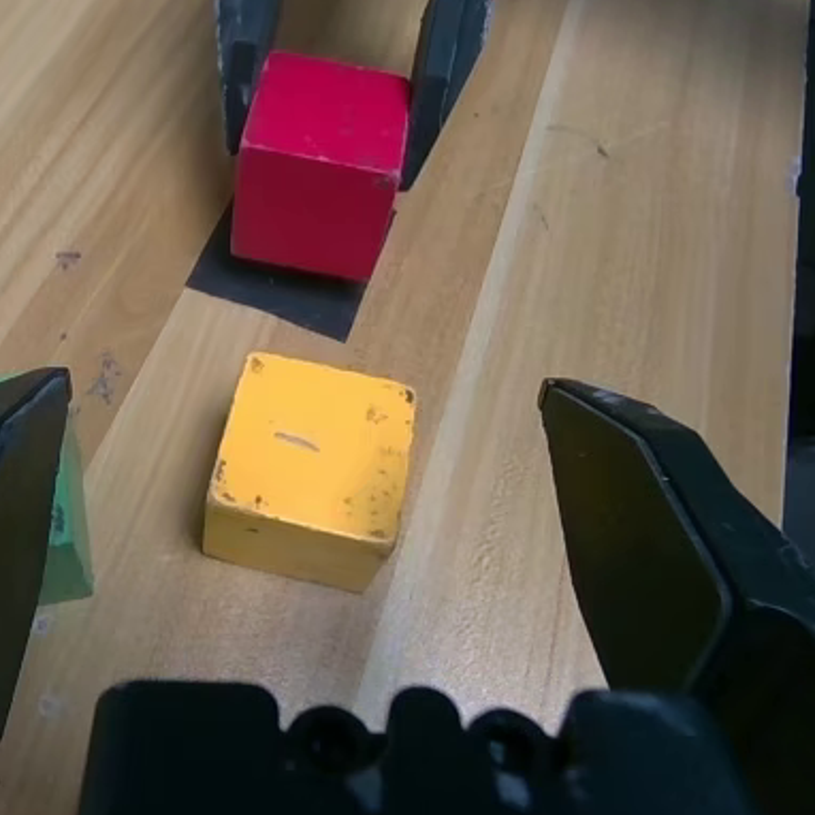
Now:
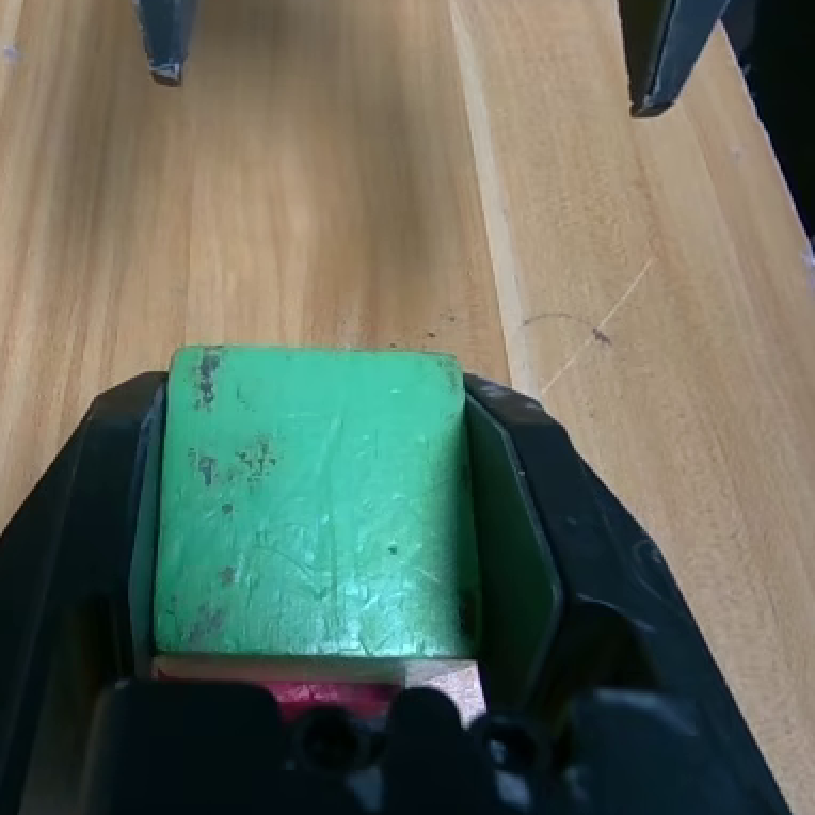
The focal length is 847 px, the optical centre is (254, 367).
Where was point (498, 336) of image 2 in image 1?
[525, 129]
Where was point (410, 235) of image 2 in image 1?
[488, 57]
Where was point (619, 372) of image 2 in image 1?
[605, 176]
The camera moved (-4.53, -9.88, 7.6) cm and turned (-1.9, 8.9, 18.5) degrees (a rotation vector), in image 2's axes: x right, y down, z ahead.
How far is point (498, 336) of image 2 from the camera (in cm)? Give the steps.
In image 1: (525, 129)
Lens distortion: small
With the camera's turn undone = (525, 129) rotated by (1.9, -8.9, -18.5) degrees = (299, 54)
Parallax in y = 54 - 336 = -282 px
Pixels from centre = 54 - 367 = -313 px
Depth = (focal length * move down - pixels from centre * move ahead) / parallax = (847 * (-9.88) - (-313) * 7.6) / (-282) = (-8368.36 - (-2378.8)) / (-282) = -5989.56 / (-282) = 21.2 cm
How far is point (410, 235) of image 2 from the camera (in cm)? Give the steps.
In image 1: (488, 57)
Lens distortion: small
With the camera's turn undone = (488, 57) rotated by (1.9, -8.9, -18.5) degrees = (243, -5)
Parallax in y = -5 - 235 = -240 px
Pixels from centre = -5 - 367 = -372 px
Depth = (focal length * move down - pixels from centre * move ahead) / parallax = (847 * (-9.88) - (-372) * 7.6) / (-240) = (-8368.36 - (-2827.2)) / (-240) = -5541.16 / (-240) = 23.1 cm
